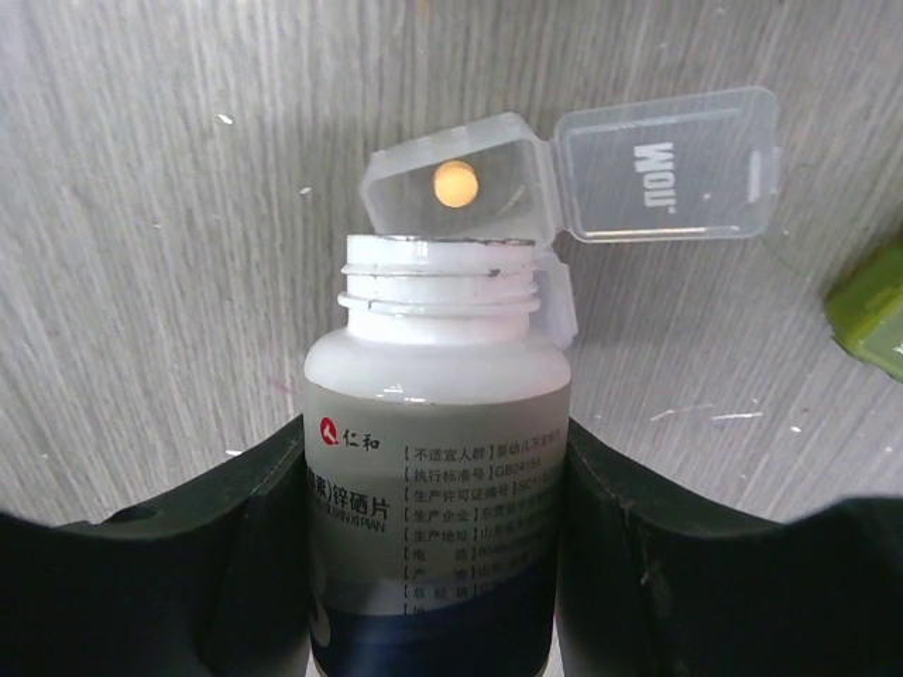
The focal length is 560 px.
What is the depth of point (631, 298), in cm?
15.9
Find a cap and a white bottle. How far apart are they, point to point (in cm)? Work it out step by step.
Cap: pixel (682, 168), depth ≈ 10.3 cm
White bottle: pixel (438, 398), depth ≈ 8.5 cm
Difference across the image ≈ 6.2 cm
Depth difference = 10.3 - 8.5 = 1.8 cm
Straight-line distance = sqrt(difference across the image^2 + depth difference^2) = sqrt(6.2^2 + 1.8^2) = 6.5 cm
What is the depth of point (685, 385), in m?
0.180
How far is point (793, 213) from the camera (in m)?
0.145
